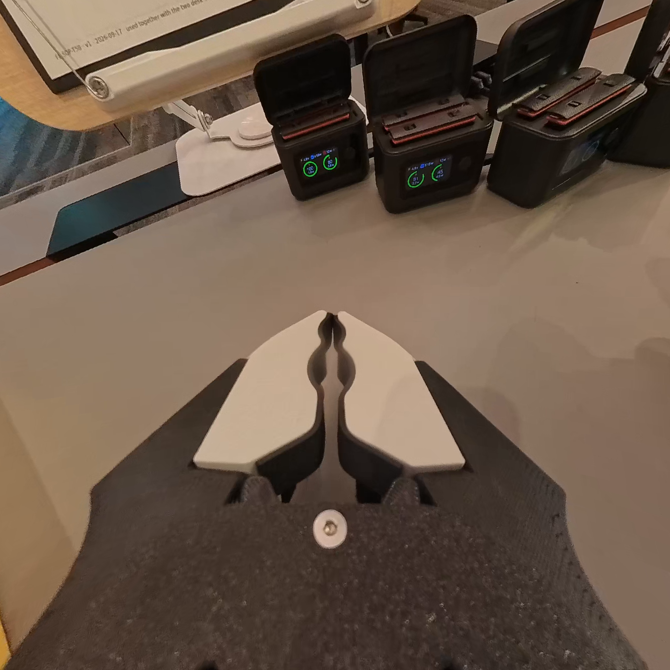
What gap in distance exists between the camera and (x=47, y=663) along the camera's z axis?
0.123 feet

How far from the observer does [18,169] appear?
234.1 cm

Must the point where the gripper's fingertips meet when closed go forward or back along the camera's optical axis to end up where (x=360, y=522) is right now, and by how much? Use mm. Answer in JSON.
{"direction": "back", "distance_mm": 94}

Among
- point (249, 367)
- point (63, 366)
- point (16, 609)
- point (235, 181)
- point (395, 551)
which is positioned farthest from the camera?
point (235, 181)

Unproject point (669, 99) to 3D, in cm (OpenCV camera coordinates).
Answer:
(20.8, -14.6, 17.5)

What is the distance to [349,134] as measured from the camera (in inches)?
8.87

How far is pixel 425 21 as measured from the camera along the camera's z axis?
204.7 centimetres

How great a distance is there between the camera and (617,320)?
0.156 meters

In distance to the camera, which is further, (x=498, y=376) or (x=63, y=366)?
(x=63, y=366)

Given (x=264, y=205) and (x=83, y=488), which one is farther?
(x=264, y=205)

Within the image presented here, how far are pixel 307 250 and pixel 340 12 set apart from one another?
156 mm

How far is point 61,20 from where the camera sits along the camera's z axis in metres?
0.183

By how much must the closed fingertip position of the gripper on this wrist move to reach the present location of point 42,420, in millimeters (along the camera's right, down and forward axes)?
(-203, 69, 52)

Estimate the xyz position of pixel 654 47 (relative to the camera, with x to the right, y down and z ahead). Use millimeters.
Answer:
(186, -168, 164)

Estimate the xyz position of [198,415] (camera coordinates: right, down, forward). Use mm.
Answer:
(-36, 21, 74)

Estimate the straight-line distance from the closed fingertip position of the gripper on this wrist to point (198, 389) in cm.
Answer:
10.8

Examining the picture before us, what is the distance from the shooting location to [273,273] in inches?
8.87

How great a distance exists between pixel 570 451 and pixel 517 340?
2.34 inches

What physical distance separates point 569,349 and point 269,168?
0.315 metres

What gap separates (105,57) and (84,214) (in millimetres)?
198

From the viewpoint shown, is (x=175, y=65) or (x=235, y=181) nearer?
(x=175, y=65)

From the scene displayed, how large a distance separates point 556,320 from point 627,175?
0.144 meters

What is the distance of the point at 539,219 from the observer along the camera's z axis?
0.659 feet

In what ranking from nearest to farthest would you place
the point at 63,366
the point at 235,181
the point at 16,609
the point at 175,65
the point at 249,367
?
1. the point at 249,367
2. the point at 16,609
3. the point at 175,65
4. the point at 63,366
5. the point at 235,181

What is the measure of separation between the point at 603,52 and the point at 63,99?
0.495m

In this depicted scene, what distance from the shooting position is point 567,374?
147mm

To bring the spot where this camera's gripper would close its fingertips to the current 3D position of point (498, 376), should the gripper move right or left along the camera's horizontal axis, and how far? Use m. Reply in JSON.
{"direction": "right", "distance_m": 0.090}
